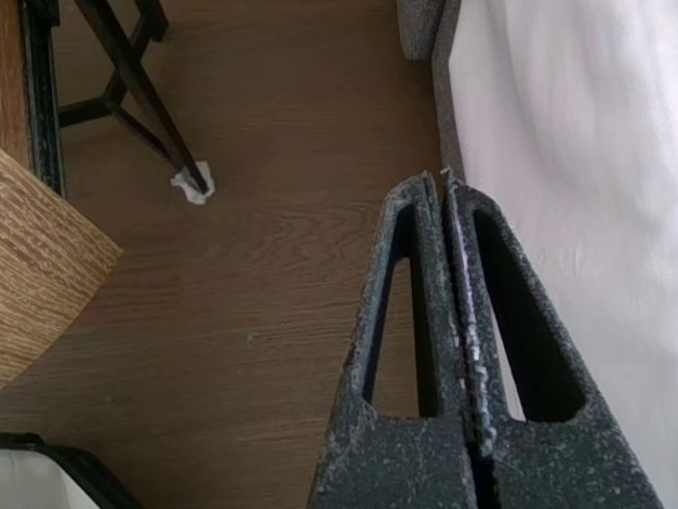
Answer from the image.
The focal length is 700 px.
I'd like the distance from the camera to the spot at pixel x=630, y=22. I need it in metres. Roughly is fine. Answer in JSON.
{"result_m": 0.19}
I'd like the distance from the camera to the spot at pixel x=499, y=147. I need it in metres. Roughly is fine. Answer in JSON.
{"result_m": 0.35}
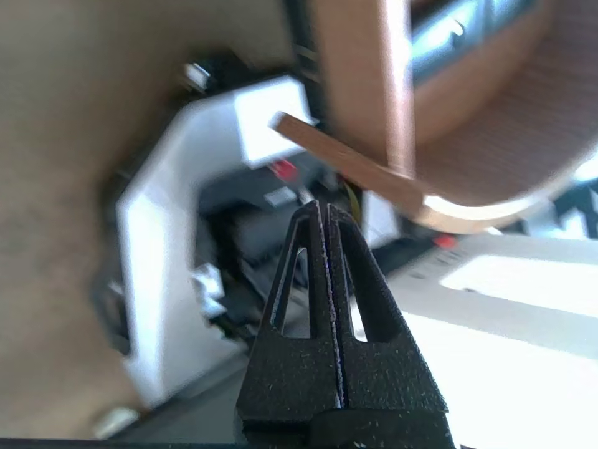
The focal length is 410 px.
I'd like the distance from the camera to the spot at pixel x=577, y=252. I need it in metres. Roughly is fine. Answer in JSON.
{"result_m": 0.32}
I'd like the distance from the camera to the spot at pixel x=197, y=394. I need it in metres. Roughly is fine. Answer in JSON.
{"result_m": 0.28}
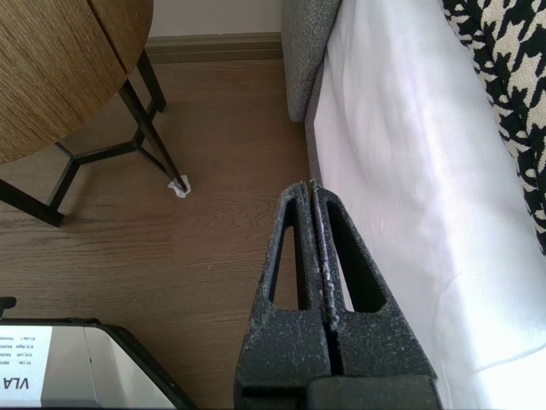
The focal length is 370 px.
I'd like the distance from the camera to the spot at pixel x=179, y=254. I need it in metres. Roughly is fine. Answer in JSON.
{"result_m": 0.75}
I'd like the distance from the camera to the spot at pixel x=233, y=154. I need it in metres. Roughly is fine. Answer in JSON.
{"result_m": 0.81}
